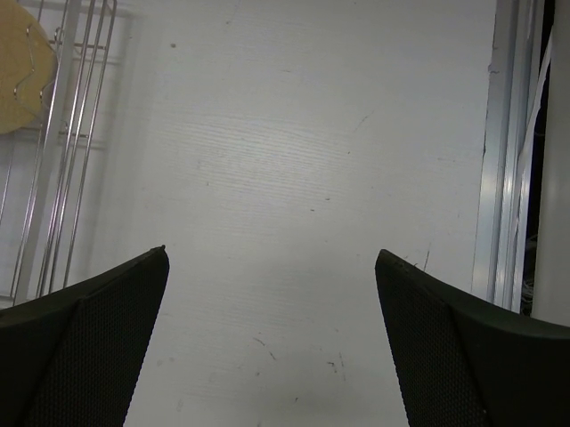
How far would I have to move to get from the surface at <143, 16> to the surface at <289, 90> in a straight line? Reply in plain English.
About 20.6 cm apart.
Compute the norm of the vector from the surface at <294, 112> to the surface at <9, 282>. Reply in plain English.
Close to 39.4 cm.
Estimate the distance between the camera and the surface at <405, 308>. Reply in plain English.
11.2 cm.
